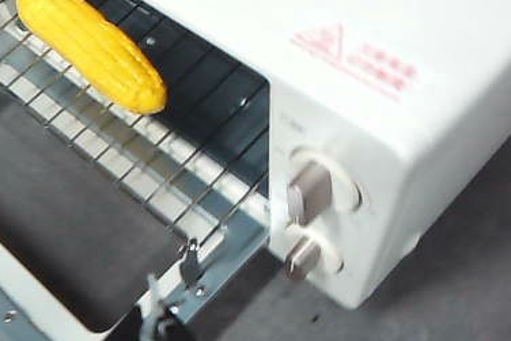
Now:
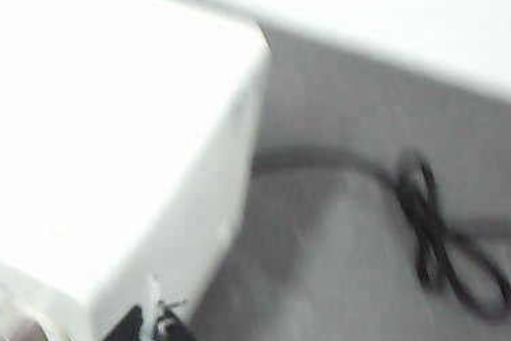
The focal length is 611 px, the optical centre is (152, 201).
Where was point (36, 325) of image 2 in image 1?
[325, 174]
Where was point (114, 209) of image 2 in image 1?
[451, 51]
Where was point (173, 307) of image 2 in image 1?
[456, 179]
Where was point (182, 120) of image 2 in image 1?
out of view
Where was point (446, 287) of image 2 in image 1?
out of view
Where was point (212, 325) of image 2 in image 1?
[482, 206]
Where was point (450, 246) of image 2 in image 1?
out of view
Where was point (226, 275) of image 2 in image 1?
[508, 152]
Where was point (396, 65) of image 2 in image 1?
out of view
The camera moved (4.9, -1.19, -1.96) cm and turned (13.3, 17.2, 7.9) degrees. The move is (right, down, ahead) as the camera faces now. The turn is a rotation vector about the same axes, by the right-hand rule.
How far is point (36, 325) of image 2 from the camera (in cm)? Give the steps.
Same point in image 1: (325, 174)
Lens distortion: small
Without the rotation = (325, 174) rotated by (-13.3, -17.2, -7.9) degrees = (143, 306)
Shift in x = 143 - 36 = 107 px
Pixels from centre = 143 - 152 = -9 px
Depth = (focal length * move right - pixels from centre * move ahead) / shift = (611 * 4.9 - (-9) * (-1.96)) / 107 = (2993.9 - 17.64) / 107 = 2976.26 / 107 = 27.8 cm
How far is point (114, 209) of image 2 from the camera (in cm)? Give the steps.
Same point in image 1: (451, 51)
Lens distortion: small
Without the rotation = (451, 51) rotated by (-13.3, -17.2, -7.9) degrees = (231, 180)
Shift in x = 231 - 114 = 117 px
Pixels from centre = 231 - 152 = 79 px
Depth = (focal length * move right - pixels from centre * move ahead) / shift = (611 * 4.9 - 79 * (-1.96)) / 117 = (2993.9 - (-154.84)) / 117 = 3148.74 / 117 = 26.9 cm
